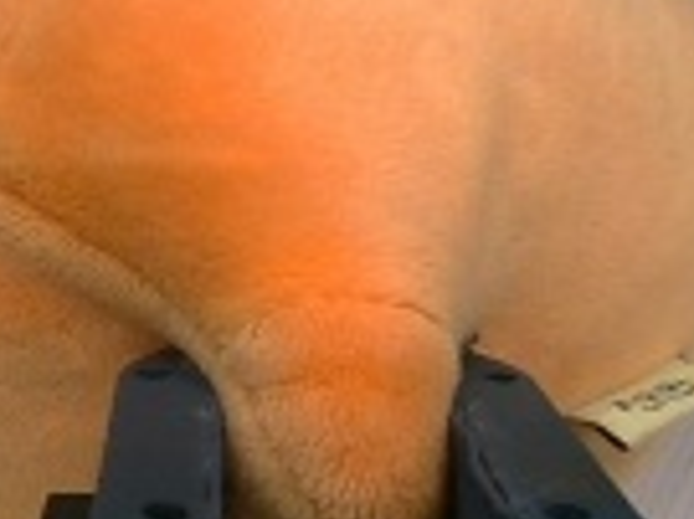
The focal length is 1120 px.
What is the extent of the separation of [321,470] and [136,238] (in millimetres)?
24

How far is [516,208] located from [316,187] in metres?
0.022

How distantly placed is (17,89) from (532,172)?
0.047m

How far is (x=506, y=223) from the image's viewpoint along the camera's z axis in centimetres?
10.2

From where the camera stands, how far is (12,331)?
9.6 cm

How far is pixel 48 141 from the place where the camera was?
0.293ft

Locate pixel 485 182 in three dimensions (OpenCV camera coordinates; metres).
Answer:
(0.012, -0.006, 0.099)

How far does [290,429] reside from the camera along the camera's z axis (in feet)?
0.280

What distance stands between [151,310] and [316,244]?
0.60 inches

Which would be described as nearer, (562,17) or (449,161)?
(449,161)

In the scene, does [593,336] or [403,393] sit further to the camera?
[593,336]

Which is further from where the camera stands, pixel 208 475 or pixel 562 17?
pixel 562 17

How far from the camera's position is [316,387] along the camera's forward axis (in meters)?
0.086

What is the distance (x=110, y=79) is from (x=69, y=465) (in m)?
0.036

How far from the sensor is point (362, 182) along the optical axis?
3.58 inches

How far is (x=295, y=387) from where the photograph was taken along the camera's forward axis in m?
0.086

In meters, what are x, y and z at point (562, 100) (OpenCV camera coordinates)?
(0.023, -0.017, 0.126)

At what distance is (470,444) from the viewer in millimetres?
85

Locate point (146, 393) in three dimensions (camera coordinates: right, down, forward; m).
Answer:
(-0.016, 0.011, 0.089)

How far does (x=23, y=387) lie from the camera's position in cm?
9.8

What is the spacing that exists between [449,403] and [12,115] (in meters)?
0.042
